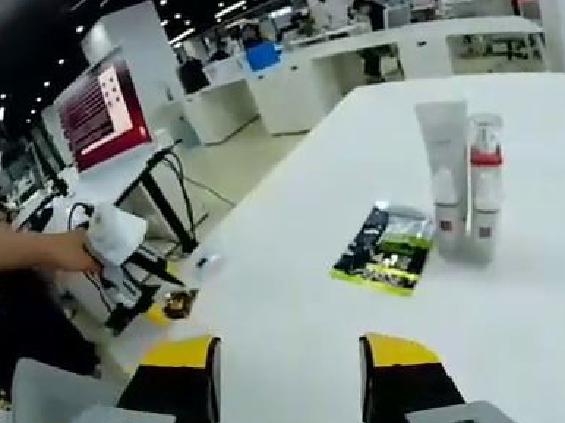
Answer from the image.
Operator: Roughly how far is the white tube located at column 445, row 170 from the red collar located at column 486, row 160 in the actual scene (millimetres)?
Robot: The distance from the white tube located at column 445, row 170 to the red collar located at column 486, row 160 is 50mm.
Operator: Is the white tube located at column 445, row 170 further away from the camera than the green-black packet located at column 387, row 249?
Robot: No
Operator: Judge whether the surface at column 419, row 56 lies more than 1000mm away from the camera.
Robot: Yes
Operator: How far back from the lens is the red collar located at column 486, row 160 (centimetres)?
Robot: Looking through the camera, the red collar located at column 486, row 160 is about 27cm away.
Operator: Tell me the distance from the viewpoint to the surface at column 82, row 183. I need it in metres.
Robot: The depth of the surface at column 82, row 183 is 0.65m.
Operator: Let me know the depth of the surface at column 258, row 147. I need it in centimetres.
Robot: The camera is separated from the surface at column 258, row 147 by 324cm.
